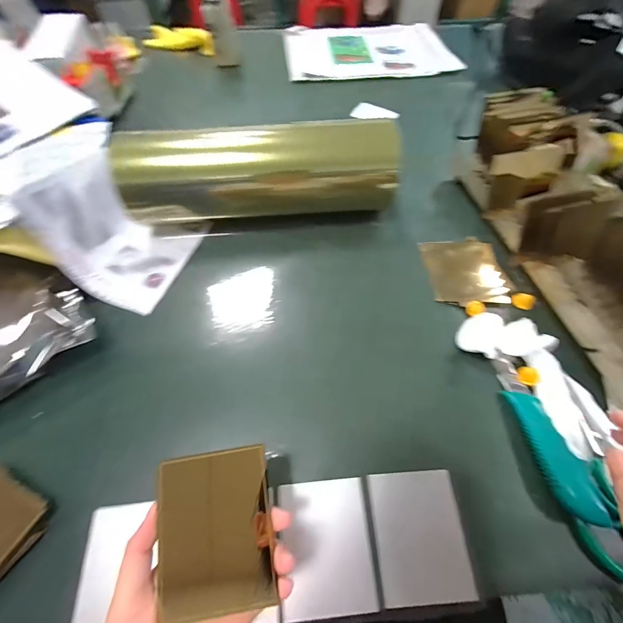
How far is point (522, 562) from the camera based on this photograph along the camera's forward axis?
0.905 feet

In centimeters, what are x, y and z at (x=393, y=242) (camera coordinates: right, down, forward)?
(12.3, -10.3, 45.6)

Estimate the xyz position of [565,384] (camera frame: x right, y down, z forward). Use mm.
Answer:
(280, 81, 335)

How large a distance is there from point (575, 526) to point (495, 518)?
0.218 feet

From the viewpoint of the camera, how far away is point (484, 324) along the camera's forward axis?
353mm

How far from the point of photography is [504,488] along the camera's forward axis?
11.88 inches

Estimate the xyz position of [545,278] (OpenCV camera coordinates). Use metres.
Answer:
(0.300, -0.042, 0.389)

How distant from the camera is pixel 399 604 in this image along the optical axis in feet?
0.845

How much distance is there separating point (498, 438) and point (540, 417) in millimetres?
48

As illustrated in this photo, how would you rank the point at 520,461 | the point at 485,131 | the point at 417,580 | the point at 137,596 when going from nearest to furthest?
the point at 137,596, the point at 417,580, the point at 520,461, the point at 485,131

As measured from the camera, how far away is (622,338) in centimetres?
33.2

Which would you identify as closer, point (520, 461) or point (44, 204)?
point (520, 461)

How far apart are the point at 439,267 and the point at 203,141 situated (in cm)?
36.1

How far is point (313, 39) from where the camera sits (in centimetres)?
74.4

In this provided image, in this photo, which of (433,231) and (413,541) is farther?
(433,231)

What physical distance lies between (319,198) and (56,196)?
345 mm

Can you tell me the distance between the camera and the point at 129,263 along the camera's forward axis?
426mm

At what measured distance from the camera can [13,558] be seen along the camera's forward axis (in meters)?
0.268

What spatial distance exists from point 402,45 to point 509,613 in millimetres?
1482

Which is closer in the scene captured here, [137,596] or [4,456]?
[137,596]

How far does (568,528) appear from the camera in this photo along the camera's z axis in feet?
0.921

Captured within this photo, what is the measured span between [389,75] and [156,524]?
2.877 ft

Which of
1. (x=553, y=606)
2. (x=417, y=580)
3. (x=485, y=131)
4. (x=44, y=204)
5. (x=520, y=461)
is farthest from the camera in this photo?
(x=553, y=606)
